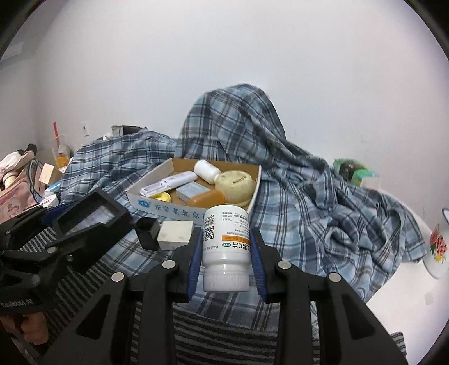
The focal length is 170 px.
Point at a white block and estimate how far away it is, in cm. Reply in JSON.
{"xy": [175, 234], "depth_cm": 23.2}
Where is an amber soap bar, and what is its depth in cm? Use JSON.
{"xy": [208, 198], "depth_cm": 28.5}
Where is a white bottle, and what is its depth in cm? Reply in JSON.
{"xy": [207, 171], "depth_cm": 38.8}
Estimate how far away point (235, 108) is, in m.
0.381
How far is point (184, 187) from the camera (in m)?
0.353
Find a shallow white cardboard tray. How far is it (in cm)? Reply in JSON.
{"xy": [168, 209], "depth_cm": 28.2}
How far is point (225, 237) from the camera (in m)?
0.104
